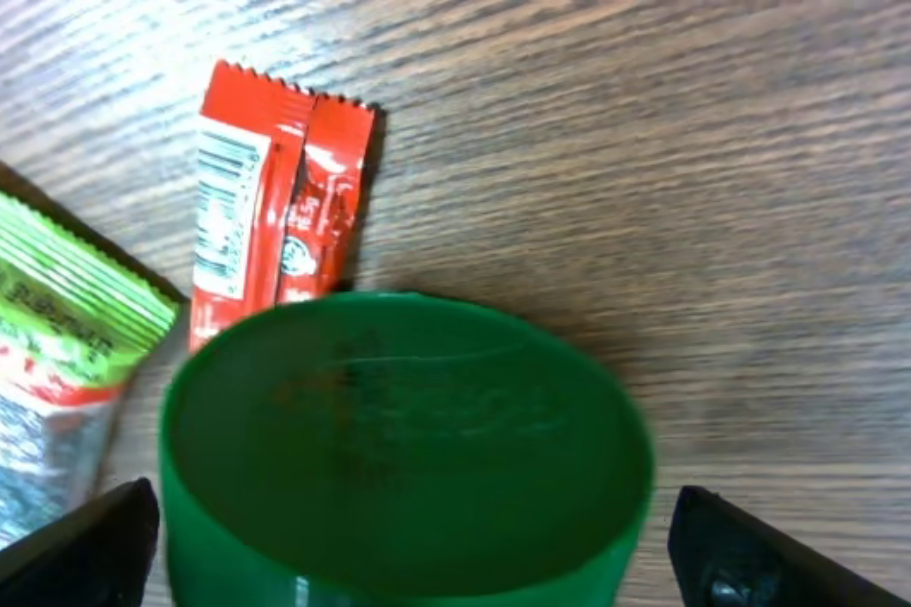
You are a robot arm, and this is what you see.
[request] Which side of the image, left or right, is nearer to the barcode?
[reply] left
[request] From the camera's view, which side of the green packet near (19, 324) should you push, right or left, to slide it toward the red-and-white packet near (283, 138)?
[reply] left
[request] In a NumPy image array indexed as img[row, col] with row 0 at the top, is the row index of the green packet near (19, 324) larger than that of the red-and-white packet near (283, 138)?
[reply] yes
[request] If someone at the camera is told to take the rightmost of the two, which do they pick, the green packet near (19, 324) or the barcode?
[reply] the barcode
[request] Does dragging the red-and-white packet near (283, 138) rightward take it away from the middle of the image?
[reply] no
